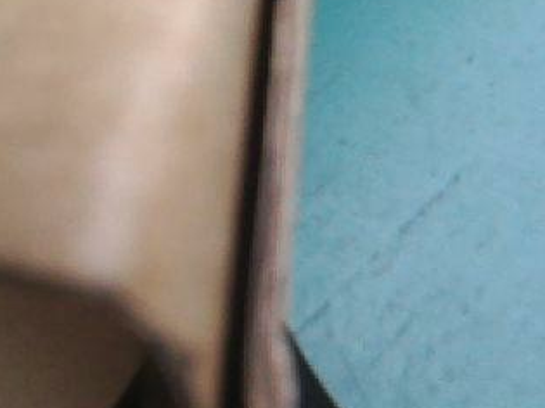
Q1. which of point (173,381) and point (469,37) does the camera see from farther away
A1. Point (469,37).

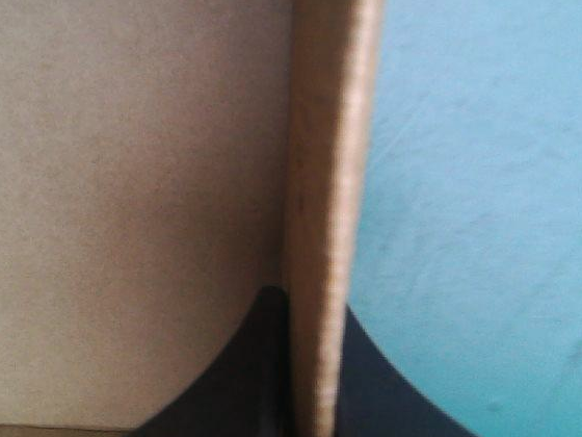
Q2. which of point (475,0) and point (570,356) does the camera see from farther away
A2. Point (570,356).

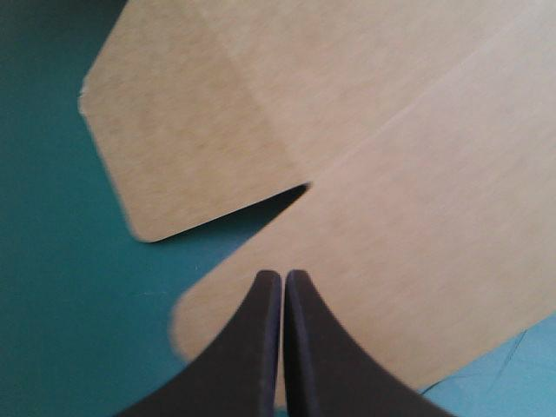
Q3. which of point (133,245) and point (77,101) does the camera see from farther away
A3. Point (77,101).

